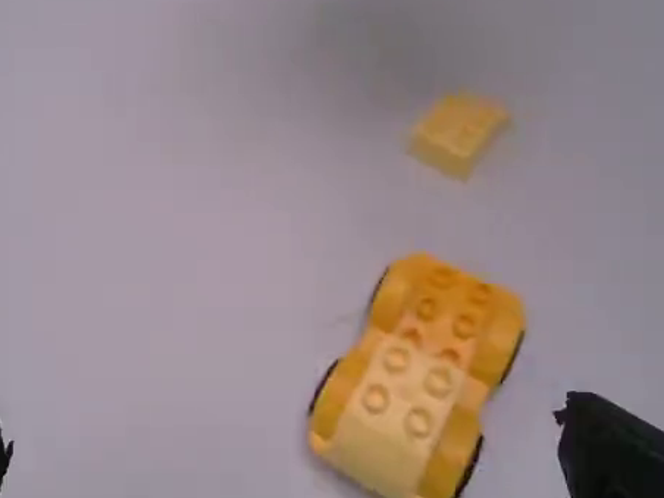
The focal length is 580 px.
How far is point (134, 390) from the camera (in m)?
0.252
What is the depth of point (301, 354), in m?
0.252
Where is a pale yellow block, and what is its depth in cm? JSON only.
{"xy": [454, 132], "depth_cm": 28.6}
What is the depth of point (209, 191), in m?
0.305
